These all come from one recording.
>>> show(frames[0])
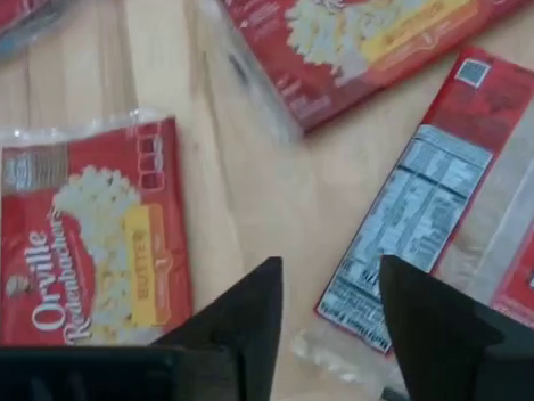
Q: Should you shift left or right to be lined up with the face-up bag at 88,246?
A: left
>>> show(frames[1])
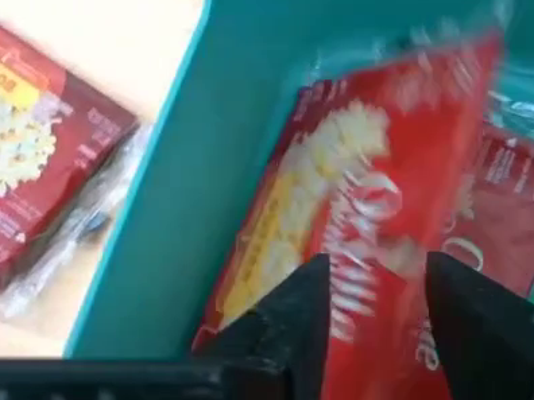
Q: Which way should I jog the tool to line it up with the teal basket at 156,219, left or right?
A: left
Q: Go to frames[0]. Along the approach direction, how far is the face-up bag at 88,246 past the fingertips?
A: 3.1 inches
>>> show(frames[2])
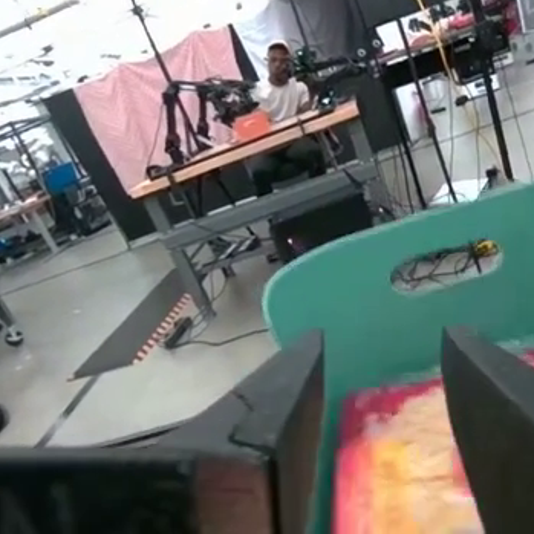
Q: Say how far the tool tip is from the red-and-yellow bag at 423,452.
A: 4.5 inches
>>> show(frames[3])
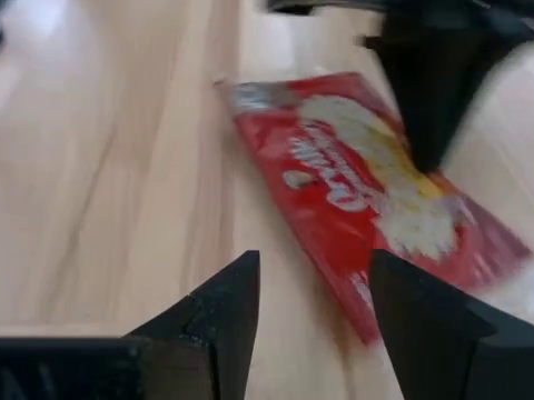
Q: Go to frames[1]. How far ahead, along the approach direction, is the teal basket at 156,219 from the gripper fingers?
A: 1.2 inches
